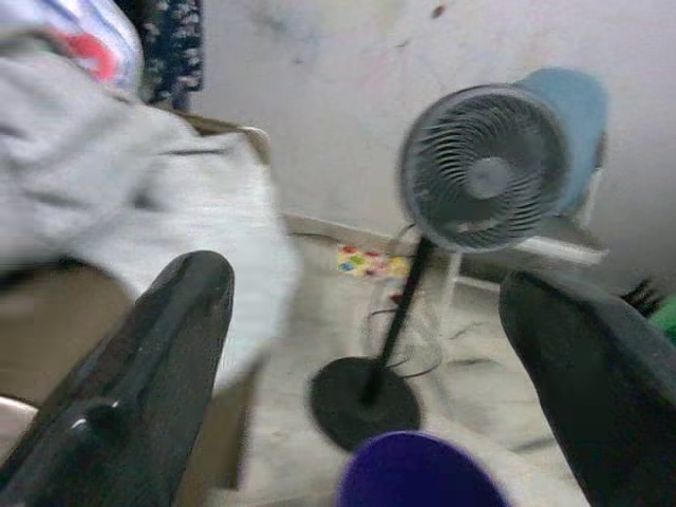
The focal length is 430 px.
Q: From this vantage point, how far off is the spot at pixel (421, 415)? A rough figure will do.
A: Roughly 106cm
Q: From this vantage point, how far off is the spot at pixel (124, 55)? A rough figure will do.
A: Roughly 39cm
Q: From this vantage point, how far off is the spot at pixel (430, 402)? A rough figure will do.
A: Roughly 112cm
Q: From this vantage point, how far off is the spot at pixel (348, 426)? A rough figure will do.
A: Roughly 98cm
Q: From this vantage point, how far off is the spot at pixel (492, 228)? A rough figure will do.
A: Roughly 69cm
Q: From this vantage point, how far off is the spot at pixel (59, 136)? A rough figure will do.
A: Roughly 19cm
